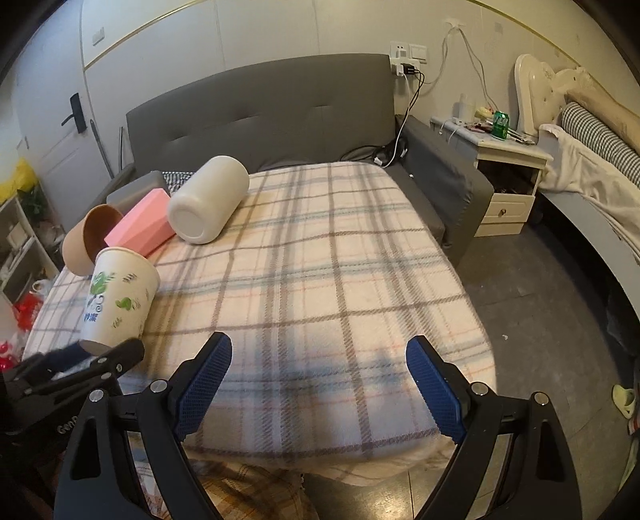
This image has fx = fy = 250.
Depth-wise, of pixel (411, 99) and pixel (251, 410), the nearer is pixel (251, 410).
Measured point to point, pixel (390, 351) and pixel (442, 246) are 0.574 m apart.
A straight line from pixel (411, 99) to pixel (308, 390) would be 1.149 m long.
The camera is separated from pixel (390, 351) by 0.152 m.
